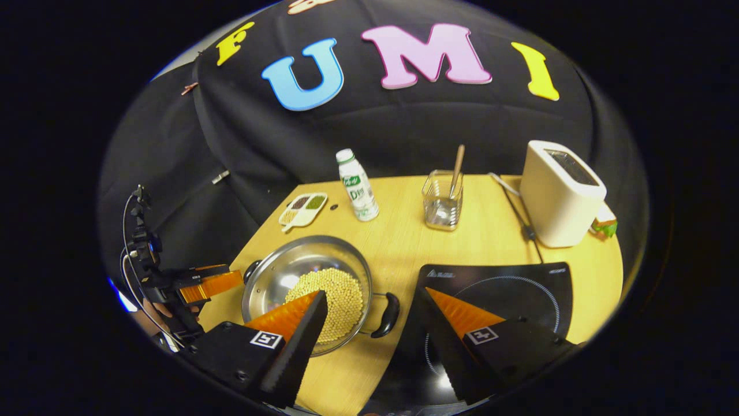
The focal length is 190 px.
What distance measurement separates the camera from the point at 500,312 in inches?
7.11

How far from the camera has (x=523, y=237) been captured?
0.999ft

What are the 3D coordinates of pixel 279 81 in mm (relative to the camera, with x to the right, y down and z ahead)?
(-355, -580, 488)

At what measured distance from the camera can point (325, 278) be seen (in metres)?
0.363

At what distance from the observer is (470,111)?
0.497m

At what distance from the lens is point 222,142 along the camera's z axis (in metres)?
0.668

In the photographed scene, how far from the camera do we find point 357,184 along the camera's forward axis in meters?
0.415

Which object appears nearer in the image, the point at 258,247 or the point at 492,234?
the point at 492,234

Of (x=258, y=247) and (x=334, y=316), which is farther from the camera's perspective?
(x=258, y=247)

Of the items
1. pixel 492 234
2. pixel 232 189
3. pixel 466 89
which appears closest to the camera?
pixel 492 234

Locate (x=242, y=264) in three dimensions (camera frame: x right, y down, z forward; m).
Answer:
(-0.449, 0.206, 0.519)

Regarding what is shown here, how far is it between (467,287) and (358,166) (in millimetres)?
344

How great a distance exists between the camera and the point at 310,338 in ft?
0.283

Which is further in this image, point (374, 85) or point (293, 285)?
point (374, 85)

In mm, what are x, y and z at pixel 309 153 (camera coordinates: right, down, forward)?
(-266, -288, 740)

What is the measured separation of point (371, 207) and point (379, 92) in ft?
1.537

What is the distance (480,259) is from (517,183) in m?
0.341

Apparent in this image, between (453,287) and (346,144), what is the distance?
66.7 centimetres

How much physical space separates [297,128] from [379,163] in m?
0.386

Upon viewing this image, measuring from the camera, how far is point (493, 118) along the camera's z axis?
0.484 m

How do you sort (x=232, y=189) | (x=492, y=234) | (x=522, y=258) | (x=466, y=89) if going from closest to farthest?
(x=522, y=258) → (x=492, y=234) → (x=466, y=89) → (x=232, y=189)

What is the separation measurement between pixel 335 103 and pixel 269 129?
0.317m

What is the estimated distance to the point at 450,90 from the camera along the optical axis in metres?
0.466
